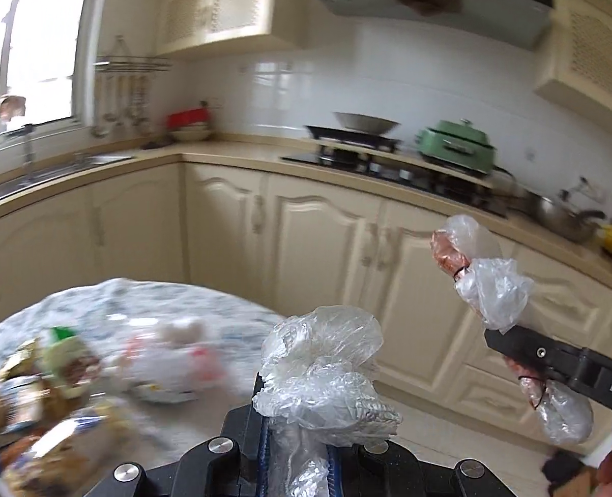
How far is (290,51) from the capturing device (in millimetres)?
1406

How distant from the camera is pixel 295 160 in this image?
1.097 m

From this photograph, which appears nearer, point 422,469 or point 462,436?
point 422,469

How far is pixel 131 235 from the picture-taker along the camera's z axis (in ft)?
3.459

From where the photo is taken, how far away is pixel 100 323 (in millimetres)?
346

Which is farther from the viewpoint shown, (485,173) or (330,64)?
(330,64)

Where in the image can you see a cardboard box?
[571, 493]

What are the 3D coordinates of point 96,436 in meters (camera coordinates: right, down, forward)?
(-0.152, 0.127, 0.165)

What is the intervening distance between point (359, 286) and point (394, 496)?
1.027m

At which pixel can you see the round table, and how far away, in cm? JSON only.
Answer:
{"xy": [192, 300], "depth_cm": 41.7}

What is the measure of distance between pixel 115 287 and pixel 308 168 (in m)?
0.714

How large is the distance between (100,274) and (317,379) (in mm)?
1130

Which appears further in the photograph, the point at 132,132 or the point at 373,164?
the point at 132,132

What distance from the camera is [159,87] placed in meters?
1.490

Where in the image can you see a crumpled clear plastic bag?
[319, 380]

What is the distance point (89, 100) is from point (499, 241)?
1759mm

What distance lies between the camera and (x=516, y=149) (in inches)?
43.56

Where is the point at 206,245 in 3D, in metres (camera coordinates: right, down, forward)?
(-0.412, -0.020, 1.303)

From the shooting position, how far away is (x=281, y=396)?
0.084 m

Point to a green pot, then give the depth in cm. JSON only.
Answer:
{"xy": [457, 144], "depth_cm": 86.9}

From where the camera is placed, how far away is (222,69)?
157.4 centimetres
